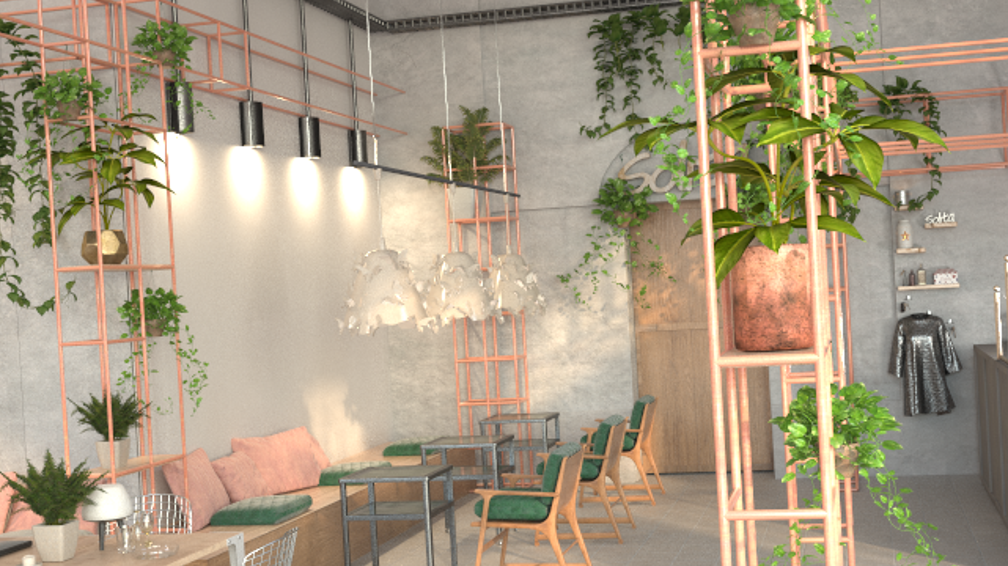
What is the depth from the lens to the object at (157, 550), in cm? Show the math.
Edges: (135, 551), (173, 554)
Actual size across the view ≈ 18.0 cm
Size in the image = √((173 - 135)² + (554 - 551)²) = 38 px
Focal length ≈ 1390 px
Depth = focal length · actual size / size in the image = 1390 · 18.0 / 38 = 658.4 cm
